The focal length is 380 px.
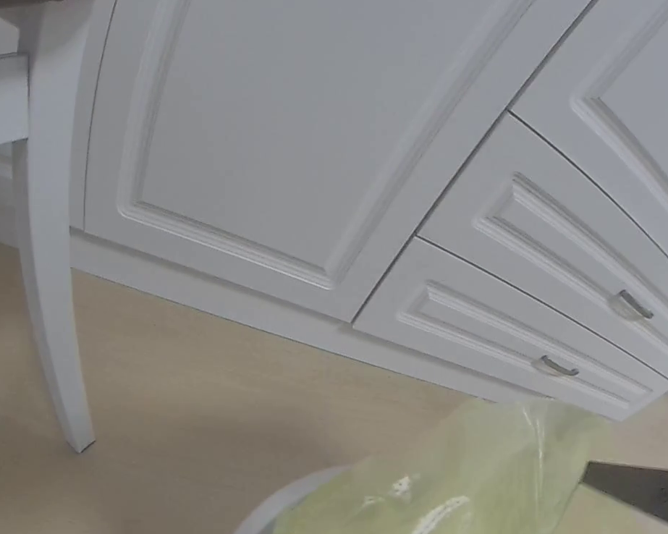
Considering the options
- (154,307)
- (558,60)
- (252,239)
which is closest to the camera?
(558,60)

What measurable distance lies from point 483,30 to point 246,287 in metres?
0.430

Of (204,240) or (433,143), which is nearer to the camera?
(433,143)

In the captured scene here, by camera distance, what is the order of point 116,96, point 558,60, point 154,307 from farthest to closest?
point 154,307 → point 116,96 → point 558,60

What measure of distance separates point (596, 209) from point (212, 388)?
562 millimetres

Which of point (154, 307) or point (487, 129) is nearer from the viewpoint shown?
point (487, 129)

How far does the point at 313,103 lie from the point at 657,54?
0.376m

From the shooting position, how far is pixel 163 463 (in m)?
0.381

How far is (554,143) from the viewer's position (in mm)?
382

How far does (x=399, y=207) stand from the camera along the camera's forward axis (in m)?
0.451

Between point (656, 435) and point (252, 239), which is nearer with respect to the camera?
point (252, 239)

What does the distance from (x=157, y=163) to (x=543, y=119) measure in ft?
1.407

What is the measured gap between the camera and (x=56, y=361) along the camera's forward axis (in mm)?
258

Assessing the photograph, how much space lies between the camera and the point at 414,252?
0.486 m

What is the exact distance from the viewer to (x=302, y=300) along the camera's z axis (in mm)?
546

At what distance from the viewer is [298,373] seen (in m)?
0.566

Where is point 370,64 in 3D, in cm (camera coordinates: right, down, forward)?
(3.0, -20.1, 36.0)

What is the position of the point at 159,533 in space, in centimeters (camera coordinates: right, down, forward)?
(-19.7, 26.5, 31.7)

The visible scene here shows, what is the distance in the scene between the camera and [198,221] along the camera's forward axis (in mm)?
477

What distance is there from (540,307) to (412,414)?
280 mm

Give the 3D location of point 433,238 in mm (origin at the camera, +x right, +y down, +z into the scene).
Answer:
(125, -39, 470)

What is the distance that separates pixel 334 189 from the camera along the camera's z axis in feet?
1.457

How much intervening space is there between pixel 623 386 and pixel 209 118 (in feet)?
2.960
